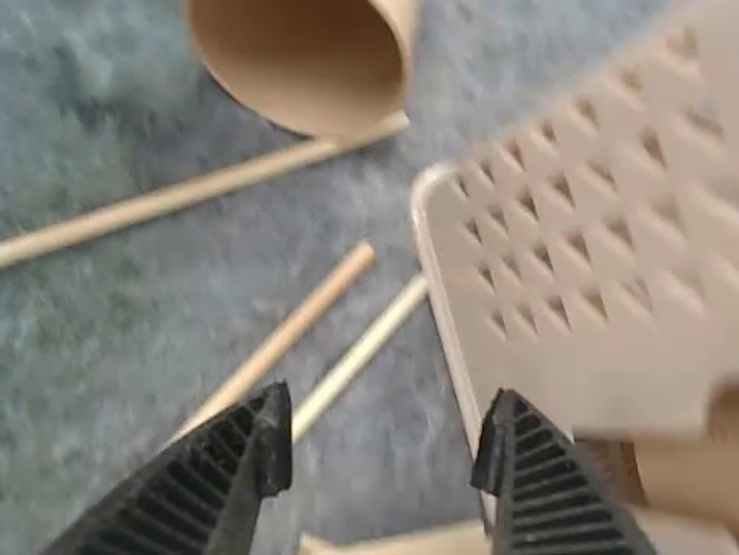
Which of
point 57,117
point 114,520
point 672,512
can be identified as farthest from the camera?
point 57,117

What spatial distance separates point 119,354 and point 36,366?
0.024 meters

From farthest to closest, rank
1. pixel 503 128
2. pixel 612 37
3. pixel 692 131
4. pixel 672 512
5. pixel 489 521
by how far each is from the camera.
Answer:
pixel 612 37 > pixel 503 128 > pixel 489 521 > pixel 672 512 > pixel 692 131

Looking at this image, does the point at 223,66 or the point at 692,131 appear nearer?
the point at 692,131

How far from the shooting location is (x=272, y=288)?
24.0cm

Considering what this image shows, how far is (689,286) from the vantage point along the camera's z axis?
0.560 feet

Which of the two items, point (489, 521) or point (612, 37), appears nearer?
point (489, 521)

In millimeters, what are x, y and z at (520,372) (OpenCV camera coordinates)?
(51, 32, 235)

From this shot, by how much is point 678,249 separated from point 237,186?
14.2 cm

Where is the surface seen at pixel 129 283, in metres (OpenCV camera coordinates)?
(-0.077, 0.002, 0.221)

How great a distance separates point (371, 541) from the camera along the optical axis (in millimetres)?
237

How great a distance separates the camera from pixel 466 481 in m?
0.257

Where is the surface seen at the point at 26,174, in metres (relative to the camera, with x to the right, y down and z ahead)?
(-0.107, -0.032, 0.214)

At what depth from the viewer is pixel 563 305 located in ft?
0.690

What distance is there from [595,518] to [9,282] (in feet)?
0.597

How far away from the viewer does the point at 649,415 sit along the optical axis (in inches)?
7.48

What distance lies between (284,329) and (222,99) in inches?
3.33

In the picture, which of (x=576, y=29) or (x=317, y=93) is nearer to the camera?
(x=317, y=93)

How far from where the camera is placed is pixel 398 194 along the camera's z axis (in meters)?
0.267

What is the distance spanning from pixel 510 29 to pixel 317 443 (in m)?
0.194

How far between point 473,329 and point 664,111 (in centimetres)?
10.9

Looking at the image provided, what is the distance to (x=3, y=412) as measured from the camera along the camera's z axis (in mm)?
200

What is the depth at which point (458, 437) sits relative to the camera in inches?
10.19
